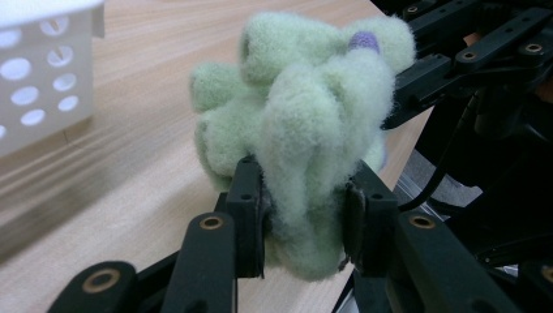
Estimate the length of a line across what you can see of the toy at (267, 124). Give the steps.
Physical size ≈ 7.8 cm
Endpoints: (192, 102), (384, 158)
Apparent size = √((384 − 192)² + (158 − 102)²) = 200 px
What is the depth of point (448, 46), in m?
0.169
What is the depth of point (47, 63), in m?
0.103
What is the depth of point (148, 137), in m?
0.165
